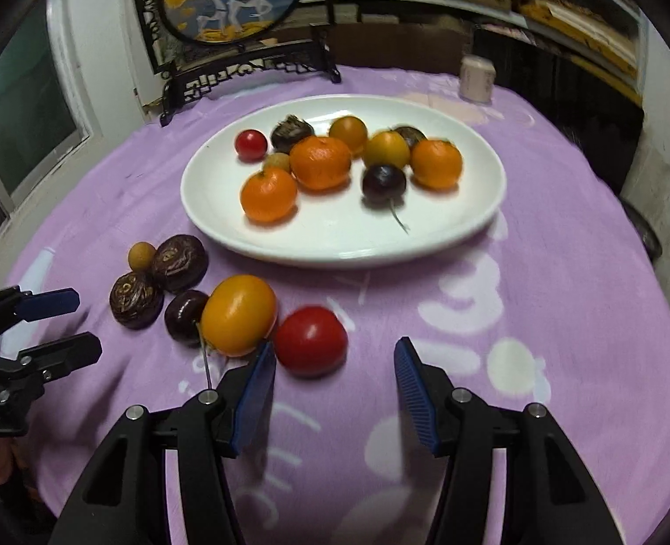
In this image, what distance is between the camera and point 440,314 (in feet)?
0.442

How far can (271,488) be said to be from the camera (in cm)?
8.7

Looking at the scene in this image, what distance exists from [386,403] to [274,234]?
0.389 ft

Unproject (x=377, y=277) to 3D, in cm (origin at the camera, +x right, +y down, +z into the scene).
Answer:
(2.4, 0.3, 15.2)

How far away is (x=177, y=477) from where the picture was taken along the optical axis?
85mm

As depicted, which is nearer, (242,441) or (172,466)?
(242,441)

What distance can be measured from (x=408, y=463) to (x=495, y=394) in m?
0.052

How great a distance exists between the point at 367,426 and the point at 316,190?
160 mm

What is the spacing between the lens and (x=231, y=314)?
10.9cm

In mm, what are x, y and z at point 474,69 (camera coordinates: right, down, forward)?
(240, -353, 322)

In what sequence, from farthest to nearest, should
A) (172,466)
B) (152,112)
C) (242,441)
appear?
(152,112)
(172,466)
(242,441)

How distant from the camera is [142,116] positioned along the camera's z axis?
1.001m

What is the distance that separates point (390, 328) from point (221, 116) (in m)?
0.433

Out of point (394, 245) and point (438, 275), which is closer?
point (394, 245)

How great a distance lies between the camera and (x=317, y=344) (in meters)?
0.106

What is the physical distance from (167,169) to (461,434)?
34.7cm

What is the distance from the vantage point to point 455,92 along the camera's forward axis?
412mm

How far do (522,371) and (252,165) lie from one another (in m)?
0.256

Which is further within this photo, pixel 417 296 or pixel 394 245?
pixel 417 296

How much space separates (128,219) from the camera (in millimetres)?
206

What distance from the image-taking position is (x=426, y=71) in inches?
33.79

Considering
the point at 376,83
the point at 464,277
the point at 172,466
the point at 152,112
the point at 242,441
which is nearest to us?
the point at 242,441

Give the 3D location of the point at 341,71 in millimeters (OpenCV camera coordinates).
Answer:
(14, -465, 502)
